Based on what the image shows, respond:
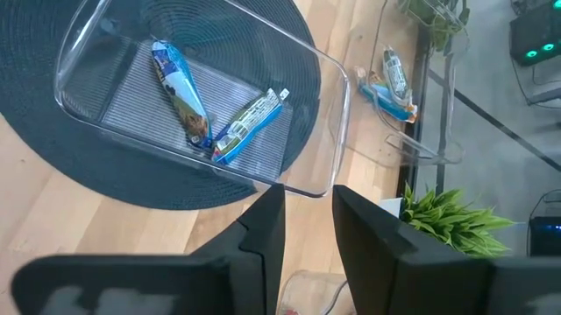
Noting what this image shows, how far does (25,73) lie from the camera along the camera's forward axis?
10.52 inches

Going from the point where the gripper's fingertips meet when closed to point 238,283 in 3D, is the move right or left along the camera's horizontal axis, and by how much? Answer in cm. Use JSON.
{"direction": "left", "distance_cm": 1.8}

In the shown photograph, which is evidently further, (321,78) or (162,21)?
(321,78)

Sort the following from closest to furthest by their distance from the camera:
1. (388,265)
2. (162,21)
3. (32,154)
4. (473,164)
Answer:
(388,265)
(32,154)
(162,21)
(473,164)

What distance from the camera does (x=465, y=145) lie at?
205.5 centimetres

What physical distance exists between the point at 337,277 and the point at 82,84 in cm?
37.8

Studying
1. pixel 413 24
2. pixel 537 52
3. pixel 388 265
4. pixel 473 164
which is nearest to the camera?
pixel 388 265

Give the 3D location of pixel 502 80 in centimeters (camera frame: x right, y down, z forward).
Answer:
(199.0, -67.8, 250.9)

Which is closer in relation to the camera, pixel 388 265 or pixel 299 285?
pixel 388 265

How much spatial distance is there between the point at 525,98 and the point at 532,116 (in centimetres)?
18.4

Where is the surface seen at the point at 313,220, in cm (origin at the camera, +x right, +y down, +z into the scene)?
(4.5, 8.6, 38.3)

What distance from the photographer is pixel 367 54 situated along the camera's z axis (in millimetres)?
498

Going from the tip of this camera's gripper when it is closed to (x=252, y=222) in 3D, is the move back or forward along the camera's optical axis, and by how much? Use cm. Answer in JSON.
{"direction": "back", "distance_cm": 3.5}

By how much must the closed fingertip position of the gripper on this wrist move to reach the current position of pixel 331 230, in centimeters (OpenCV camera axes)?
(6.1, 8.4, 28.5)

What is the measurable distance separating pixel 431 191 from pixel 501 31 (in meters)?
3.302

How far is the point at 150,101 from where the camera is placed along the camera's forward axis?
0.314 metres

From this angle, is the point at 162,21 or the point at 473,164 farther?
the point at 473,164

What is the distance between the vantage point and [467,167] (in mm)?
2016

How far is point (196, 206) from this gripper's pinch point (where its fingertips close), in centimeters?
23.5

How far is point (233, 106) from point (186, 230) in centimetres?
15.9

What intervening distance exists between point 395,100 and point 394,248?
44.0 centimetres

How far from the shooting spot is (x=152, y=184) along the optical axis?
0.300m

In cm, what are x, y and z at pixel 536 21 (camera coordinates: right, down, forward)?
(237.3, -125.1, 260.1)

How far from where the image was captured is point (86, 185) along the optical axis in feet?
0.894

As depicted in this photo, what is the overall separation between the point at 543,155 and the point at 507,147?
602mm

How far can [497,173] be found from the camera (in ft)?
7.144

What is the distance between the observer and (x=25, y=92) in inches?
10.41
